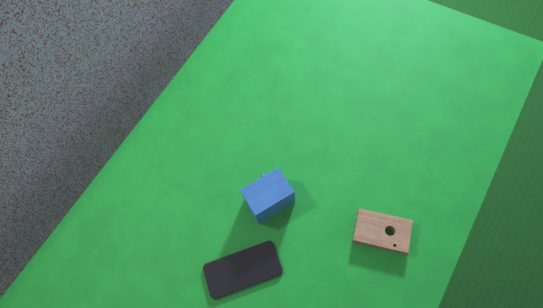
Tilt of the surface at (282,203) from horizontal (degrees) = 89
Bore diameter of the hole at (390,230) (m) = 0.020
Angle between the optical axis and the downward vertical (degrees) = 25
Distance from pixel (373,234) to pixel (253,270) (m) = 0.247
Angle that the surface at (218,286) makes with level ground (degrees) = 0
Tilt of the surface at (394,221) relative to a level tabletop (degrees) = 0
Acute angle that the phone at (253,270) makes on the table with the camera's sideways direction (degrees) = 19
